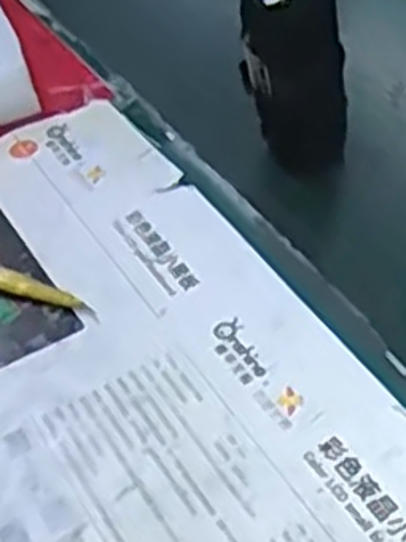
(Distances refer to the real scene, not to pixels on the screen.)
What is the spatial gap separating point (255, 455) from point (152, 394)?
0.081m

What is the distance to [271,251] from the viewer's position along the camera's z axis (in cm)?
67.3

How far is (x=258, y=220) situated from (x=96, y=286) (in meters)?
0.125

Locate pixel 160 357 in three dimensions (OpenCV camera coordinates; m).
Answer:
(-0.027, 0.055, 0.617)

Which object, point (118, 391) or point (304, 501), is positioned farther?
point (118, 391)

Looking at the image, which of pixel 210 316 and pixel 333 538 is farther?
pixel 210 316

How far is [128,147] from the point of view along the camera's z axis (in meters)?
0.775

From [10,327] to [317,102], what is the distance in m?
0.273

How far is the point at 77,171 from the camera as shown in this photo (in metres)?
0.766

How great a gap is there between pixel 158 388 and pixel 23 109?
1.036ft

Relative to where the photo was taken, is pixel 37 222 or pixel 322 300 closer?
pixel 322 300

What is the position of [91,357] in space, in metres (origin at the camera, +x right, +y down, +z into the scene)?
(-0.070, 0.055, 0.628)

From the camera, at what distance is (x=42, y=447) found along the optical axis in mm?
586

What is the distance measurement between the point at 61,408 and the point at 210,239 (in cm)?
16.7

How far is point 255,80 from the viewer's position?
2.377ft

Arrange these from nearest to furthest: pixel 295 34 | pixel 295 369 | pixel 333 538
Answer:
pixel 333 538, pixel 295 369, pixel 295 34

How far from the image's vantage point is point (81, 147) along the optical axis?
789mm

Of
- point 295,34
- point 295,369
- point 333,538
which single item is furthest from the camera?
point 295,34

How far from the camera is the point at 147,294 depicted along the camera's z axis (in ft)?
2.159

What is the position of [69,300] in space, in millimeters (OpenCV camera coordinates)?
(-88, 20, 658)

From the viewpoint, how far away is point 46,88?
0.851 m

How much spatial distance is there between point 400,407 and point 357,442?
0.034 m

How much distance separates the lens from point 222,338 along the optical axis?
0.623m
